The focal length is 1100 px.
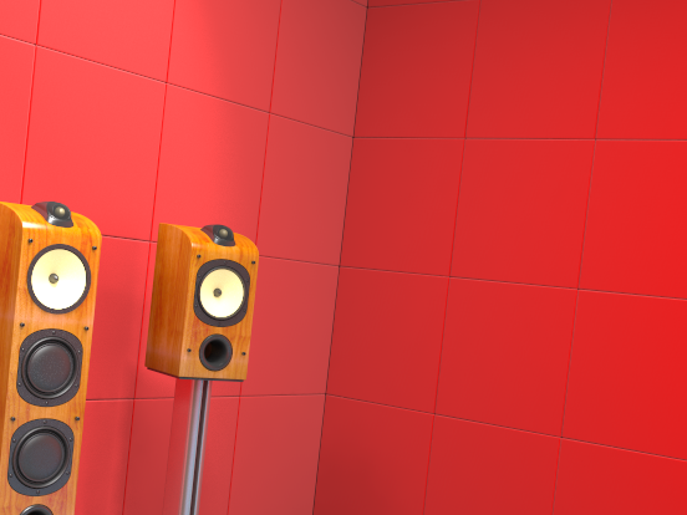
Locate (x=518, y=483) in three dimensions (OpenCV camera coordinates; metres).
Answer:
(0.60, 0.77, 3.75)

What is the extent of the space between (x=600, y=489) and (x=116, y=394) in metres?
1.59

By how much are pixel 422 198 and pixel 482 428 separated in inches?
34.3

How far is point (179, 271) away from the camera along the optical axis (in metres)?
2.95

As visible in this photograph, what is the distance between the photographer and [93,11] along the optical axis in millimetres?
3245

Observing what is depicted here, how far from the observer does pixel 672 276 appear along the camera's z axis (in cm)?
349

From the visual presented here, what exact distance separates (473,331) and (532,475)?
1.79 feet

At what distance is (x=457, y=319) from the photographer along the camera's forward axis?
155 inches

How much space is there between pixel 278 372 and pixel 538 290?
989 millimetres

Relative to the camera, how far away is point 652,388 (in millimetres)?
3498

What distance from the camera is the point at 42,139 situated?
10.3 feet

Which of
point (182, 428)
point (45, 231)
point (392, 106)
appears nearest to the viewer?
point (45, 231)

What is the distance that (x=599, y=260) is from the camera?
3646 millimetres

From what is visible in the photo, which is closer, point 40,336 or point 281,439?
point 40,336

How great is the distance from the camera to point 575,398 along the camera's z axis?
12.0ft

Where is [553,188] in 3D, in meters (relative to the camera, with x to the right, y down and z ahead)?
(0.71, -0.23, 3.77)

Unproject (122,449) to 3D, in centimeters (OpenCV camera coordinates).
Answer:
(-70, 61, 344)

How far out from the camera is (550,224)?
12.3 feet

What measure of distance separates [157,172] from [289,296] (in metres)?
0.79

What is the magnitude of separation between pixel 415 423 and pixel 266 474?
0.58m

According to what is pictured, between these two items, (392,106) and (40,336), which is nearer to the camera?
(40,336)

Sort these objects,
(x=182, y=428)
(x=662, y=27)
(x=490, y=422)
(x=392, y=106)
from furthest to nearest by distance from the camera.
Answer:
(x=392, y=106), (x=490, y=422), (x=662, y=27), (x=182, y=428)

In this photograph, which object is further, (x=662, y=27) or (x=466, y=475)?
(x=466, y=475)
